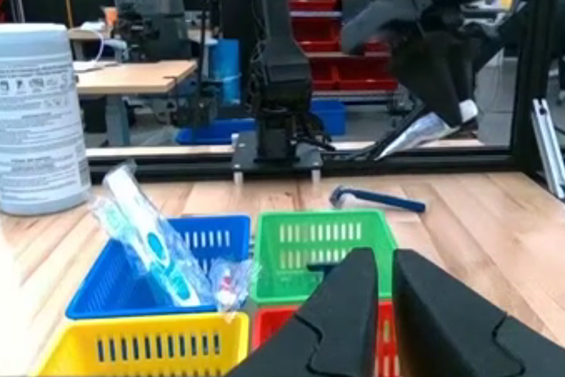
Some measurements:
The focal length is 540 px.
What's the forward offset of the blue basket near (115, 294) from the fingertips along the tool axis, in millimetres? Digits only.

241

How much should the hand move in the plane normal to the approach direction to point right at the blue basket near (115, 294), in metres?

left by 0.170, down by 0.152

